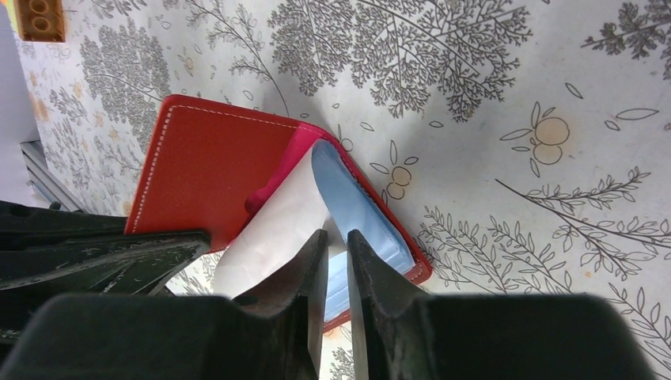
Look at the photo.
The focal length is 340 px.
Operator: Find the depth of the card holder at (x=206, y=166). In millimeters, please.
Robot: 155 mm.
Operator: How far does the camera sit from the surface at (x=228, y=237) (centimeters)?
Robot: 20.5 cm.
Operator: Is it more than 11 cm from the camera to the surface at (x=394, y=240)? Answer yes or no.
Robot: Yes.
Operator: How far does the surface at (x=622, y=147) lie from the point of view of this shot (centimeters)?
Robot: 10.6 cm.
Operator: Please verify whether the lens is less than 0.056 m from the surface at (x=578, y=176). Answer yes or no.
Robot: No.
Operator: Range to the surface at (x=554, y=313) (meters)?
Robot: 0.032 m.
